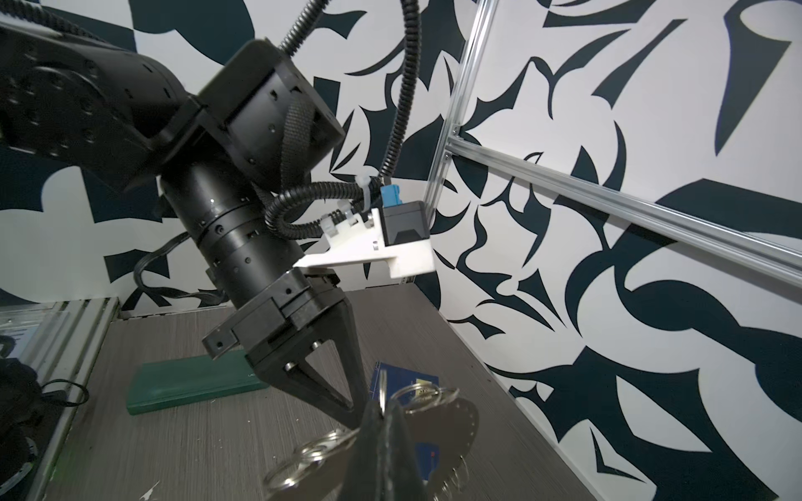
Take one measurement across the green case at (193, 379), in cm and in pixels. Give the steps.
Actual size ~ 7.1 cm
Opposite edges: (189, 358), (198, 401)
Apparent size = sqrt((198 - 189)**2 + (401 - 358)**2) = 44 px
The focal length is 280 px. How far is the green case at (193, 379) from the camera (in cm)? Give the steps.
Distance = focal length * actual size / apparent size = 280 * 7.1 / 44 = 45.2 cm
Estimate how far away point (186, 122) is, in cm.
16.9
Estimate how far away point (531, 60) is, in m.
0.559
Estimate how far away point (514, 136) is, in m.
0.600
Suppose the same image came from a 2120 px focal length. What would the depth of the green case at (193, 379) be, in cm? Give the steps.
Distance = focal length * actual size / apparent size = 2120 * 7.1 / 44 = 342.1 cm
